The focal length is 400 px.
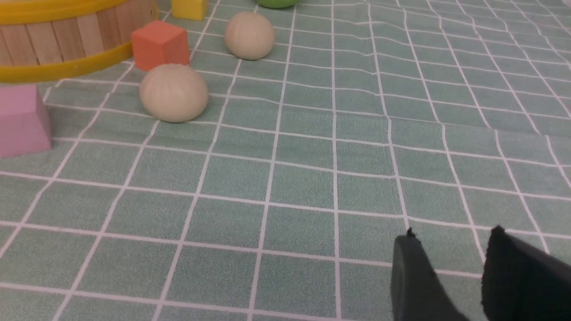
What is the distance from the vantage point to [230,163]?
307mm

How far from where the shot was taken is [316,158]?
0.319 meters

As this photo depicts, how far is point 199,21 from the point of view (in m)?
0.476

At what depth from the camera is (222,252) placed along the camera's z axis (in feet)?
0.824

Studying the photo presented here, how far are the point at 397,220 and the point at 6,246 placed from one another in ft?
0.813

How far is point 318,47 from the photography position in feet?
1.498

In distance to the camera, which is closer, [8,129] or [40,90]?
[8,129]

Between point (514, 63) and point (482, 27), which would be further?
point (482, 27)

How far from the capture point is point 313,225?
0.271 metres

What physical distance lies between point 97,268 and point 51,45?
21.6 centimetres

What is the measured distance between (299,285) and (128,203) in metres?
0.128

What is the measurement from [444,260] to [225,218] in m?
0.144

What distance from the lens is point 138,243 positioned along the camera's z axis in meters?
0.252

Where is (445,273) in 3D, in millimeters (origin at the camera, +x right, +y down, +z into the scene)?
(93, 66, 251)

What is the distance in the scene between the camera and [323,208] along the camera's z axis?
283mm

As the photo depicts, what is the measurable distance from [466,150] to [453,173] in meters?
0.035

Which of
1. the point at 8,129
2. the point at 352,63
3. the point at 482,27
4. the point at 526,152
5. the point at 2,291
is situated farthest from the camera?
the point at 482,27

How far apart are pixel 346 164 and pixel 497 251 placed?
0.211 metres

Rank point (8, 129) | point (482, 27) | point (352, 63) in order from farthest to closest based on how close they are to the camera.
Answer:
point (482, 27), point (352, 63), point (8, 129)

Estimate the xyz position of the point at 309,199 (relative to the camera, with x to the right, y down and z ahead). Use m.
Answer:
(0.011, 0.023, 0.288)

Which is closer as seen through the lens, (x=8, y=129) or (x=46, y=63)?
(x=8, y=129)

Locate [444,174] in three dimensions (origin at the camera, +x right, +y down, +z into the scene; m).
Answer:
(0.117, 0.005, 0.317)

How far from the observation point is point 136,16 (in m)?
0.389
